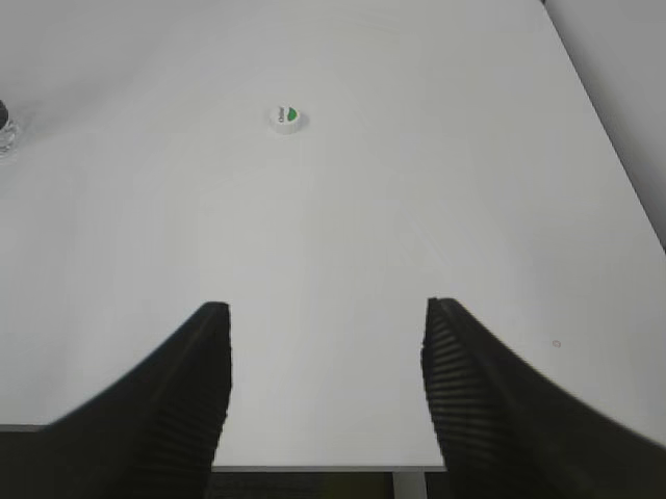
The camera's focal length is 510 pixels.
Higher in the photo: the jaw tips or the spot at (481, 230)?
the spot at (481, 230)
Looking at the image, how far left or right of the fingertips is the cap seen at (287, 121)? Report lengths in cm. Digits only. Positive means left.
3.5
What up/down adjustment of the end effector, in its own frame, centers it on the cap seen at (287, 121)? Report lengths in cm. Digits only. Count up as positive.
-3.7
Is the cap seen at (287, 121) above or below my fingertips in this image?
above
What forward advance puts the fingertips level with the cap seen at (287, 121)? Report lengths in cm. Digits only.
40.5
